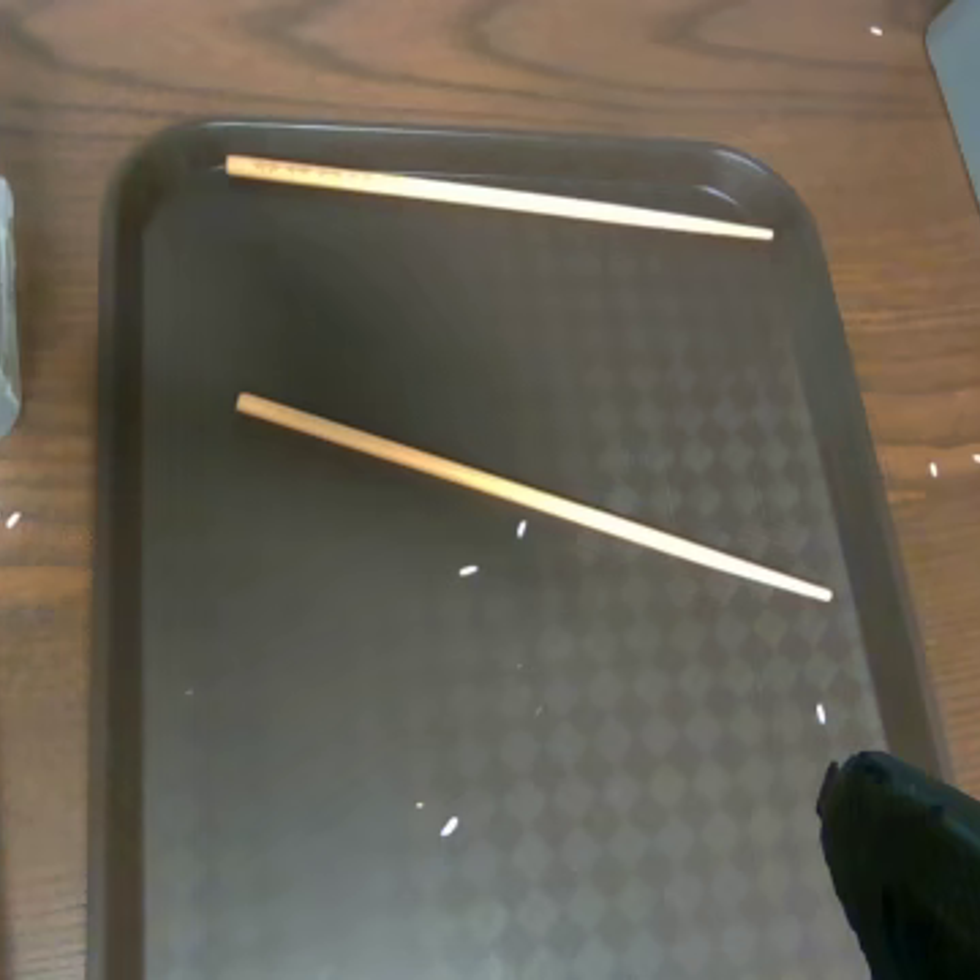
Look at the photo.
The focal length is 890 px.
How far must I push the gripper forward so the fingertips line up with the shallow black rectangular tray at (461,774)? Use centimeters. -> Approximately 16 cm
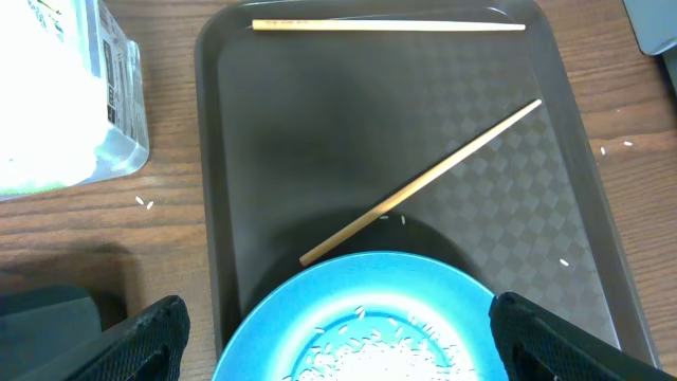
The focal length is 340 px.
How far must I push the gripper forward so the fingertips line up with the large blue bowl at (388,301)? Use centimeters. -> Approximately 11 cm
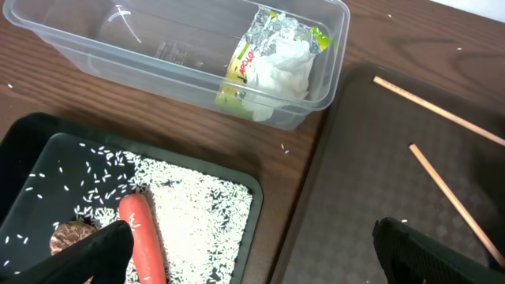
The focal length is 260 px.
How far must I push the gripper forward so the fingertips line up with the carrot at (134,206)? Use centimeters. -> Approximately 13 cm
